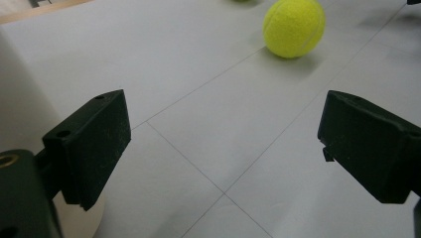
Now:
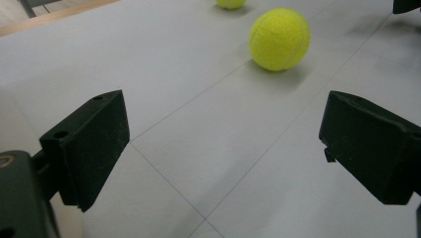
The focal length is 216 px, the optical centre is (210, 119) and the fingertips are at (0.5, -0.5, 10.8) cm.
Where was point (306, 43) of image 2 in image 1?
[321, 29]
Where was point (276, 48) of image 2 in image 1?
[291, 33]
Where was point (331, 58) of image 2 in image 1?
[343, 47]
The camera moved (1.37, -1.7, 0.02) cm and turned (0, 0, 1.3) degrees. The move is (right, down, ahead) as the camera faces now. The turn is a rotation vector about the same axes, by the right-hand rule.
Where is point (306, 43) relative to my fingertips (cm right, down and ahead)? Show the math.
Match in image 1: (321, 29)
Lens distortion: small
With the camera's turn undone = (321, 29) rotated by (0, 0, -1.3) degrees = (319, 27)
Disparity in y = 27 − 43 = -16 px
Pixels from centre = 27 − 119 = -92 px
Depth = (focal length × move down − pixels from centre × move ahead) / disparity = (216 × (-1.7) − (-92) × 0.02) / (-16) = (-367.2 − (-1.84)) / (-16) = -365.36 / (-16) = 22.8 cm
Right of the camera = (x − centre x) × depth / focal length = (306 − 210) × 22.8 / 216 = 10.1 cm
Down from the camera = (y − centre y) × depth / focal length = (43 − 119) × 22.8 / 216 = -8.0 cm
Offset = (right, down, depth) − fingertips = (10.1, -8.0, 22.8) − (0.5, -0.5, 10.8) = (9.6, -7.5, 12.0) cm
If I closed now, would that point be between the fingertips? no
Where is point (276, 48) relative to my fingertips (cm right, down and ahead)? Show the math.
Match in image 1: (291, 33)
Lens distortion: small
With the camera's turn undone = (291, 33) rotated by (0, 0, -1.3) degrees = (289, 31)
Disparity in y = 31 − 48 = -17 px
Pixels from centre = 31 − 119 = -88 px
Depth = (focal length × move down − pixels from centre × move ahead) / disparity = (216 × (-1.7) − (-88) × 0.02) / (-17) = (-367.2 − (-1.76)) / (-17) = -365.44 / (-17) = 21.5 cm
Right of the camera = (x − centre x) × depth / focal length = (276 − 210) × 21.5 / 216 = 6.6 cm
Down from the camera = (y − centre y) × depth / focal length = (48 − 119) × 21.5 / 216 = -7.1 cm
Offset = (right, down, depth) − fingertips = (6.6, -7.1, 21.5) − (0.5, -0.5, 10.8) = (6.1, -6.6, 10.7) cm
If I closed now, would that point be between the fingertips? no
